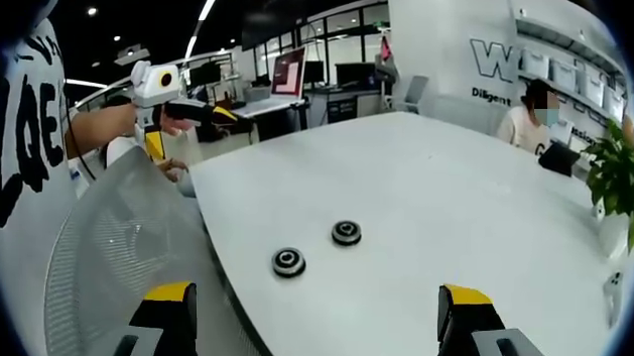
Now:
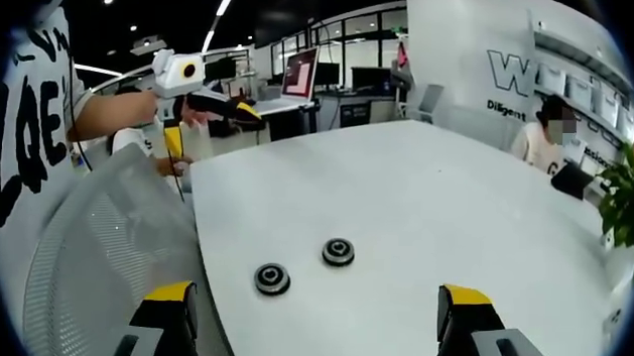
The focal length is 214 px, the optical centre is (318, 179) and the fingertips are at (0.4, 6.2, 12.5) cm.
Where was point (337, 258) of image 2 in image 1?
[346, 238]
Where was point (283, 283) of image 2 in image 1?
[299, 265]
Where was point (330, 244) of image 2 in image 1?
[338, 226]
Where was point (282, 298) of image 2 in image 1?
[299, 279]
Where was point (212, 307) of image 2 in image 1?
[228, 296]
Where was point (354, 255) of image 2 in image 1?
[361, 235]
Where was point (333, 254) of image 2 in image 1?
[342, 234]
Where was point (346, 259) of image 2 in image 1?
[354, 239]
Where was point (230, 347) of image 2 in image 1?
[256, 333]
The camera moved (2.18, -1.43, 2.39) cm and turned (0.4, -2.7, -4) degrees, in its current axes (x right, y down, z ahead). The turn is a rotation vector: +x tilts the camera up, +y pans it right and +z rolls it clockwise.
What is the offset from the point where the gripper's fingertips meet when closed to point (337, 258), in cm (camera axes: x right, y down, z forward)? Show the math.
In image 1: (346, 238)
Lens distortion: too large to triangulate
Depth ≈ 26.1 cm
Right of the camera ≈ 2.4 cm
Down from the camera ≈ 10.2 cm
Offset = (right, down, depth) - fingertips = (2.4, 10.2, 26.1) - (0.4, 6.2, 12.5) = (2.0, 4.0, 13.6) cm
If I closed now, would that point be between the fingertips? no
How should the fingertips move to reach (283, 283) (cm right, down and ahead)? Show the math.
In image 1: (299, 265)
Lens distortion: too large to triangulate
Depth ≈ 22.3 cm
Right of the camera ≈ -4.0 cm
Down from the camera ≈ 11.9 cm
Offset = (right, down, depth) - fingertips = (-4.0, 11.9, 22.3) - (0.4, 6.2, 12.5) = (-4.4, 5.7, 9.8) cm
If I closed now, would that point be between the fingertips? no
